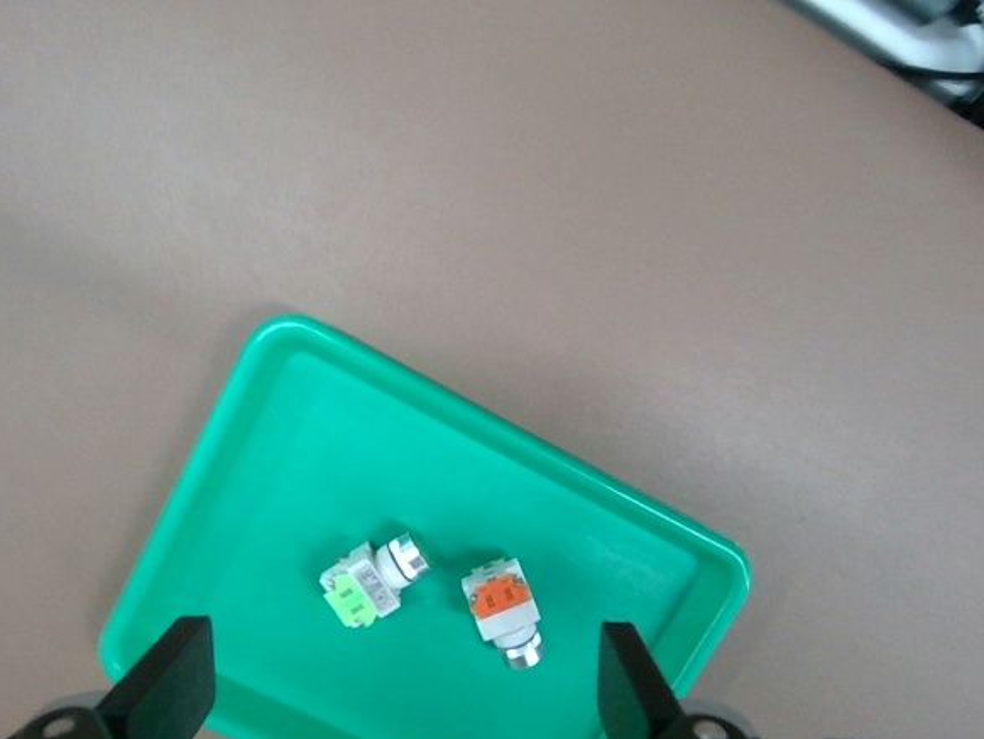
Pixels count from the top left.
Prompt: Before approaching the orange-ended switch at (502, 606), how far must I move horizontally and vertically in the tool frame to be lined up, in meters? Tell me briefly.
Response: The gripper should go 0.042 meters right and 0.072 meters down.

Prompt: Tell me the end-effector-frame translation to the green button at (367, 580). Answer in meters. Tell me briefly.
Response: You'd move 0.037 meters left, 0.054 meters down and 0.213 meters forward.

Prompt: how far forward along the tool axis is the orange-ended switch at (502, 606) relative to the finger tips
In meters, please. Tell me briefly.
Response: Close to 0.219 meters.

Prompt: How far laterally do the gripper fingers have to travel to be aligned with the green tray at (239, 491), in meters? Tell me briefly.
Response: Approximately 0.118 meters left.

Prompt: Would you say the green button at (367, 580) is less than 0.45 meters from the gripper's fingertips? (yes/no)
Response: Yes

